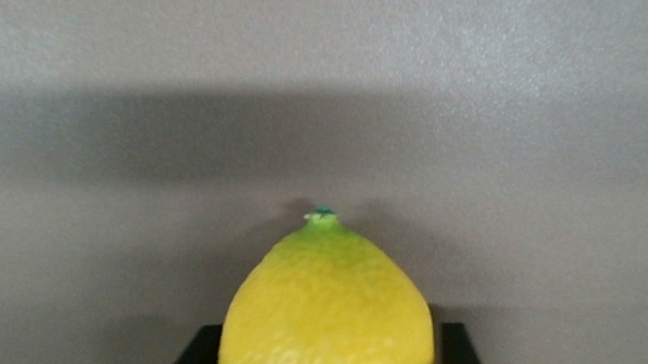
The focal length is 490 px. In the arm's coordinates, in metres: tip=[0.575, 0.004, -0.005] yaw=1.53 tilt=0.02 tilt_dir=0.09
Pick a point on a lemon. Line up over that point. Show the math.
Lemon: at (325, 326)
Where the gripper would land: (334, 340)
Offset right in the picture: about 0.001 m
Offset up in the picture: about 0.029 m
Picture right, in the arm's axes = (cos(yaw), sin(yaw)) = (cos(1.53), sin(1.53)) = (0.041, 0.999)
Picture up, in the arm's axes = (-sin(yaw), cos(yaw)) = (-0.999, 0.041)
Move = offset right * picture right + offset up * picture up = 0.001 * (0.041, 0.999) + 0.029 * (-0.999, 0.041) = (-0.029, 0.002) m
New position = tip + move = (0.575, 0.004) + (-0.029, 0.002) = (0.546, 0.006) m
Length of the move = sqrt((-0.029)^2 + 0.002^2) = 0.029 m
Lined up already (within 0.02 m)? 0.029 >= 0.02, so no
